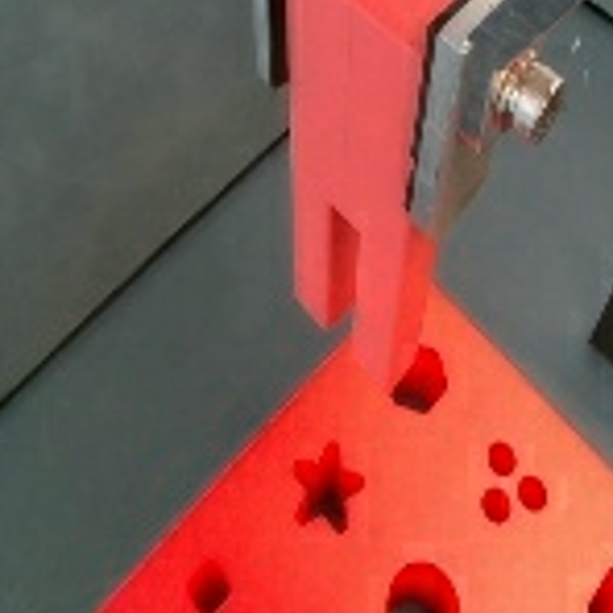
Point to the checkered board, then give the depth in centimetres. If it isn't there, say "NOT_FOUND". NOT_FOUND
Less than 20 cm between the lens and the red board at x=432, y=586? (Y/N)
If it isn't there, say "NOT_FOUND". N
